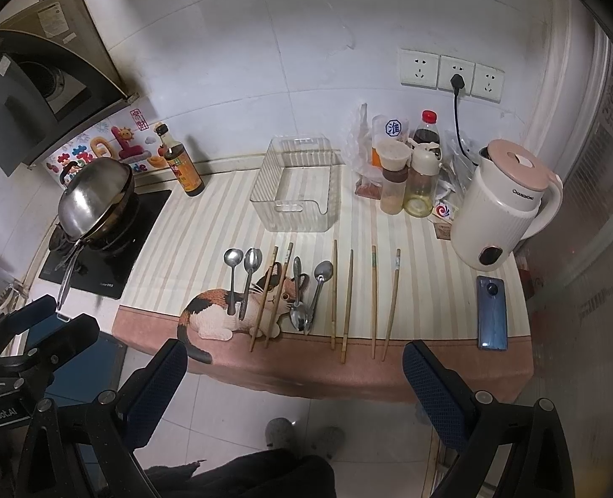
Quick one: pixel column 465, row 404 nearer the lens than pixel column 346, row 462? (Y/N)
Y
What distance separates pixel column 446, row 325 from the camera?
~16.8 inches
what depth is pixel column 331, row 147 at
~26.7 inches
So how far away from us is pixel column 425, row 334 in this picture?
~16.7 inches
depth check: pixel column 275, row 436 vs pixel column 418, row 82, which is farther
Pixel column 275, row 436
